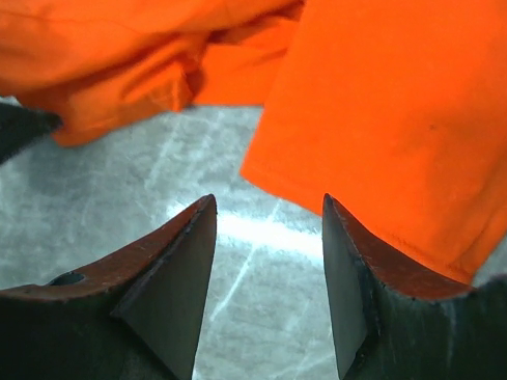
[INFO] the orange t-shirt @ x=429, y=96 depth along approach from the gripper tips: 9.3 centimeters
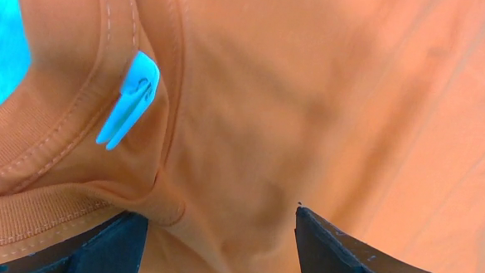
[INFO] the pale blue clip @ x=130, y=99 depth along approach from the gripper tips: 1.5 centimeters
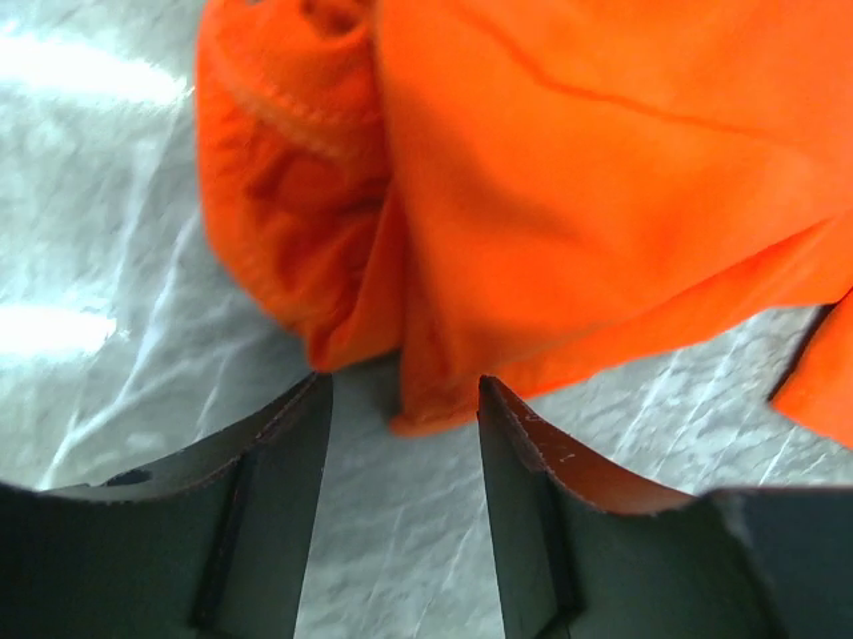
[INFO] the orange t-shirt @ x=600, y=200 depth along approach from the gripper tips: 1.9 centimeters
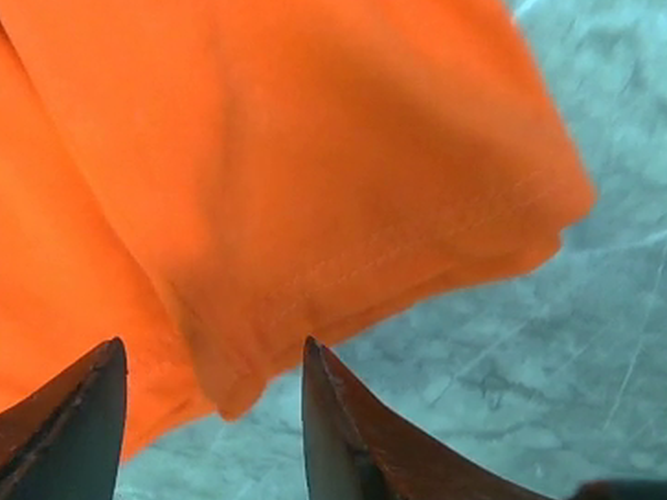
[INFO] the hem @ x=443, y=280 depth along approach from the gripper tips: 5.0 centimeters
